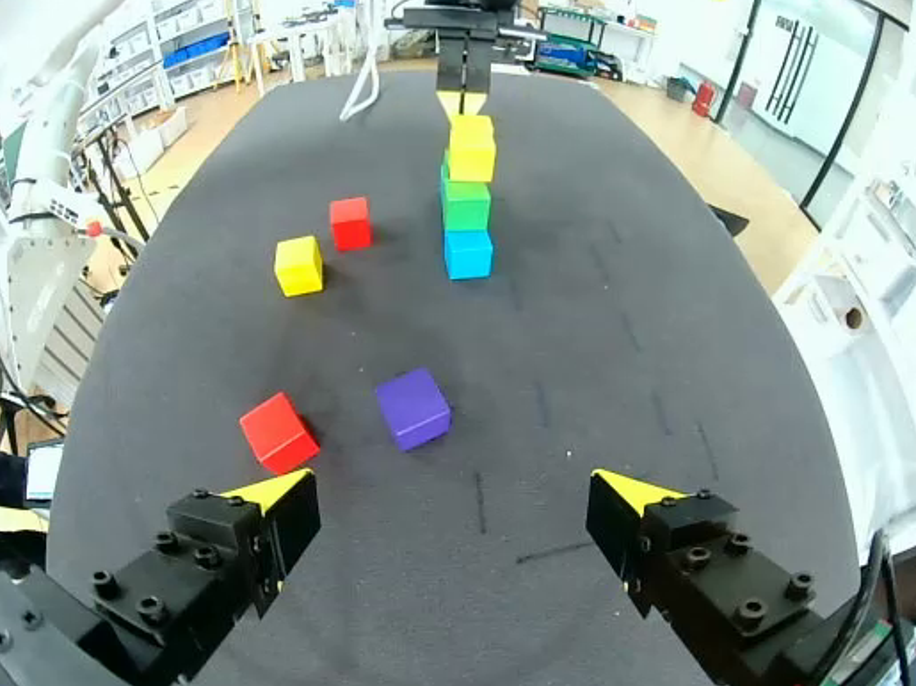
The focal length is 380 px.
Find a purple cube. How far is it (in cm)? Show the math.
Position in the image: (413, 406)
Endpoints: (387, 420), (443, 396)
Apparent span = √((443 − 387)² + (420 − 396)²) = 61 px
Actual span ≈ 3.1 cm
Depth = focal length × actual span ÷ apparent span = 380 × 3.1 ÷ 61 = 19.3 cm
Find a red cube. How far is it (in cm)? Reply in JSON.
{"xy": [280, 438], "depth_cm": 17.1}
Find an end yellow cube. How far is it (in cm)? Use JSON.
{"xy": [474, 148], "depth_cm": 23.3}
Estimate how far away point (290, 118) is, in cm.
45.8
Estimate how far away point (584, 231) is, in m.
0.33
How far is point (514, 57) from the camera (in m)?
2.07
